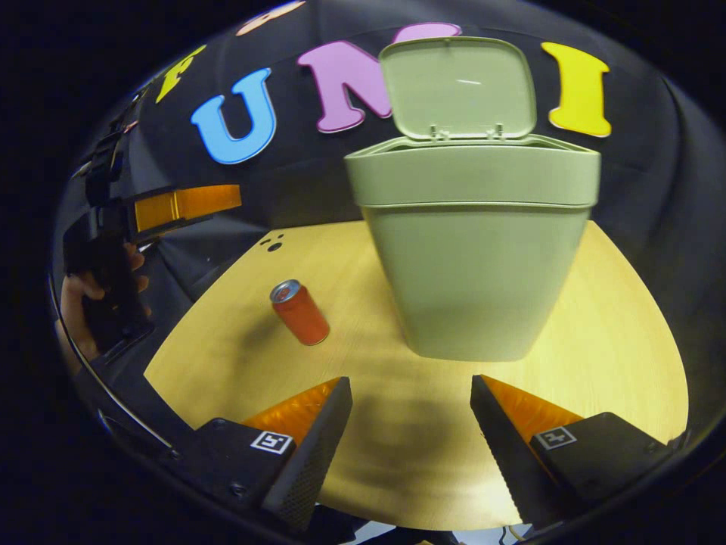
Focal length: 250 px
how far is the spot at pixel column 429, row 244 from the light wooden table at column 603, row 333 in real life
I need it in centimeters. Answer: Roughly 34.6 cm in a straight line.
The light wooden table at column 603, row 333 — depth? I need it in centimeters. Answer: About 22.8 cm from the camera.
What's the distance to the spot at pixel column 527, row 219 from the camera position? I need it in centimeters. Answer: Around 14.2 cm.
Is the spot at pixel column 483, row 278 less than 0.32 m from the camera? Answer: yep
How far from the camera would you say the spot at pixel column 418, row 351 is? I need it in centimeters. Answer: Somewhere near 32.1 cm.
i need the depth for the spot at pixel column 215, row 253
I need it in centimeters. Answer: It's 95.3 cm away.
